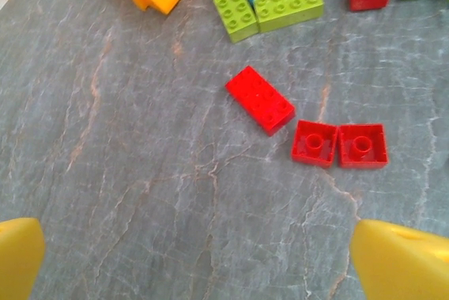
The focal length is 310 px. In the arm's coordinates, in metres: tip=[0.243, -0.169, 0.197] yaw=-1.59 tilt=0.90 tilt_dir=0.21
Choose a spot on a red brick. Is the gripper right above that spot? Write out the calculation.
Red brick: at (260, 99)
Spot straight below the gripper: (262, 246)
Offset right in the image ~ 0.012 m
Offset up in the image ~ 0.124 m
Image right, in the arm's axes = (cos(yaw), sin(yaw)) = (cos(-1.59), sin(-1.59)) = (-0.019, -1.000)
Image up, in the arm's axes = (-sin(yaw), cos(yaw)) = (1.000, -0.019)
Move = offset right * image right + offset up * image up = 0.012 * (-0.019, -1.000) + 0.124 * (1.000, -0.019) = (0.124, -0.014) m
Target = tip + move = (0.243, -0.169) + (0.124, -0.014) = (0.367, -0.183) m
Distance to move = sqrt(0.124**2 + (-0.014)**2) = 0.125 m
Lined up (within 0.02 m)? 0.125 >= 0.02, so no
